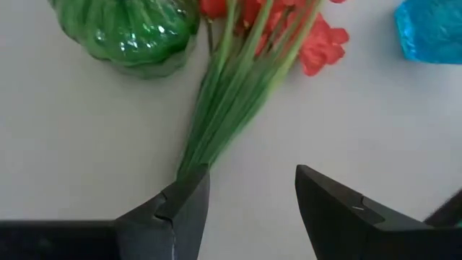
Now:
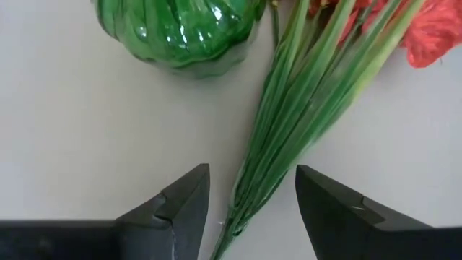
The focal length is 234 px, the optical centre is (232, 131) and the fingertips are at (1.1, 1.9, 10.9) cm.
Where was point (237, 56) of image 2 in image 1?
[178, 62]
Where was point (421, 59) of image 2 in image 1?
[310, 70]
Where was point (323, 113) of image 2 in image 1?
[244, 107]
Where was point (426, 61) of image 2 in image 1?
[313, 72]
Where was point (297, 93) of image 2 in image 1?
[225, 92]
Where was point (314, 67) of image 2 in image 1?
[237, 72]
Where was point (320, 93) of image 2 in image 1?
[242, 92]
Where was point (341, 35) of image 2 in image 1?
[256, 49]
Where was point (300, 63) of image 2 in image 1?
[228, 69]
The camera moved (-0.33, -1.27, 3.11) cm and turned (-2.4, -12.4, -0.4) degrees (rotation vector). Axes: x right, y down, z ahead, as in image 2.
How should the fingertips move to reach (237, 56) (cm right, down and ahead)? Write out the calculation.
Match in image 1: (178, 62)
Lens distortion: small
Corrected for the turn = (178, 62) rotated by (2.4, 12.4, 0.4) degrees = (230, 53)
Shift in x = 230 − 237 = -7 px, too small to triangulate
Estimated depth ≈ 10.3 cm
Right of the camera = (x − centre x) × depth ÷ focal length = (237 − 232) × 10.3 ÷ 234 = 0.2 cm
Down from the camera = (y − centre y) × depth ÷ focal length = (56 − 131) × 10.3 ÷ 234 = -3.3 cm
From the fingertips = (right, down, depth) − fingertips = (0.2, -3.3, 10.3) − (1.1, 1.9, 10.9) = (-0.9, -5.2, -0.6) cm
Would closing now pinch that exact spot? no
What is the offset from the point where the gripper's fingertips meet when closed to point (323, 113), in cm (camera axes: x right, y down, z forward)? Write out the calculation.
Match in image 1: (244, 107)
Lens distortion: small
Corrected for the turn = (244, 107) rotated by (2.4, 12.4, 0.4) degrees = (297, 96)
Shift in x = 297 − 323 = -26 px
Pixels from centre = 297 − 232 = 65 px
Depth = (focal length × move right − pixels from centre × move ahead) ÷ shift = (234 × (-0.33) − 65 × 3.11) ÷ (-26) = (-77.22 − 202.15) ÷ (-26) = -279.37 ÷ (-26) = 10.7 cm
Right of the camera = (x − centre x) × depth ÷ focal length = (323 − 232) × 10.7 ÷ 234 = 4.2 cm
Down from the camera = (y − centre y) × depth ÷ focal length = (113 − 131) × 10.7 ÷ 234 = -0.8 cm
From the fingertips = (right, down, depth) − fingertips = (4.2, -0.8, 10.7) − (1.1, 1.9, 10.9) = (3.1, -2.7, -0.2) cm
Would closing now pinch that exact spot? no
